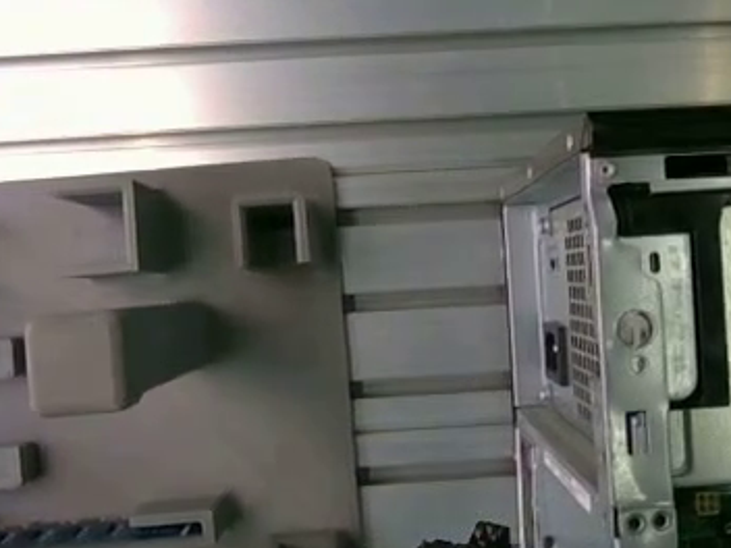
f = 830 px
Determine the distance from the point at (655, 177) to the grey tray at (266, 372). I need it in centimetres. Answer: 21.4cm
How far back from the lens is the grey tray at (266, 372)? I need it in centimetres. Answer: 37.5cm
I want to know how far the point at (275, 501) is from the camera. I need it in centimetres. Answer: 37.4cm
